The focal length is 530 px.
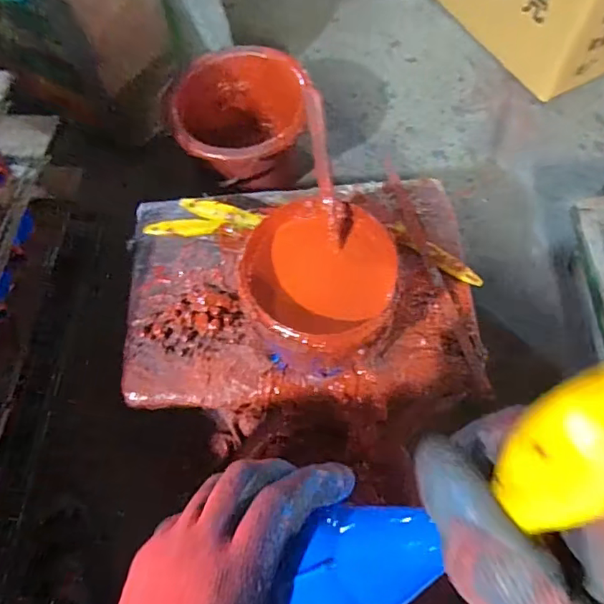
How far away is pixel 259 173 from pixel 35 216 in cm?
34.3

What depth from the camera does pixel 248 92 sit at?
0.878m

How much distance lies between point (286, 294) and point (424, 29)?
0.823 meters

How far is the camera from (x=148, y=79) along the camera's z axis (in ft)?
2.996

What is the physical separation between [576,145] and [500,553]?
0.954 metres

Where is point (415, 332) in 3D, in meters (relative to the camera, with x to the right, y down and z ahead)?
(0.125, 0.033, 0.583)

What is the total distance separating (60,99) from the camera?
3.249 ft

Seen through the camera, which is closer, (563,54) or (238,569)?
(238,569)

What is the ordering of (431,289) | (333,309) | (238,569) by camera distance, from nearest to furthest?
1. (238,569)
2. (333,309)
3. (431,289)

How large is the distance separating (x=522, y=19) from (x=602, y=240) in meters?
0.444

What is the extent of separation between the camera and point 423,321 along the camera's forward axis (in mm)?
586

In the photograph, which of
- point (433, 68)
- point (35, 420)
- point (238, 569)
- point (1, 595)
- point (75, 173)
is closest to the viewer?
point (238, 569)

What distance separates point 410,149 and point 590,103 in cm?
32.8

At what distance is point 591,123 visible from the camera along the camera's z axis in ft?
3.064

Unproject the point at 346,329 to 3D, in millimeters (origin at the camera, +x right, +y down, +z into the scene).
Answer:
(38, 23, 456)

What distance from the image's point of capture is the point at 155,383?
0.590m

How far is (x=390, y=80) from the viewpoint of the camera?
39.66 inches

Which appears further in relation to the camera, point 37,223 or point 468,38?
point 468,38

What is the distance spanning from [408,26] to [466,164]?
0.350 m

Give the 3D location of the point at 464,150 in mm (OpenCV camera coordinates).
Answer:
(283, -263, 928)

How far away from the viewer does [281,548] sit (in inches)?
8.57

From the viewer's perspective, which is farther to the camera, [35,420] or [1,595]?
[35,420]

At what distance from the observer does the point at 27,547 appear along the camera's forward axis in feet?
2.304
